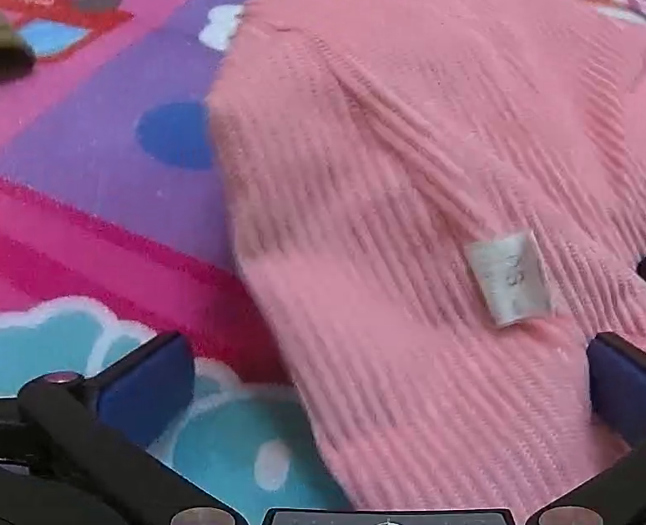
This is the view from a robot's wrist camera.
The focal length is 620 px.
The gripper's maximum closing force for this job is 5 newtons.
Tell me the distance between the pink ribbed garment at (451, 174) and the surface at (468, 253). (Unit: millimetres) 17 mm
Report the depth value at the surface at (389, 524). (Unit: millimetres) 66 mm
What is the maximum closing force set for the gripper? The maximum closing force is 5 newtons.
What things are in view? Pink ribbed garment, white tag, colorful printed cloth, gripper fingers
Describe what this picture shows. A gripper with blue pads is positioned over a pink ribbed piece of fabric with a small white tag, lying on a colorful printed cloth.
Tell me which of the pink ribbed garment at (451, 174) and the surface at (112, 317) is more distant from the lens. the surface at (112, 317)
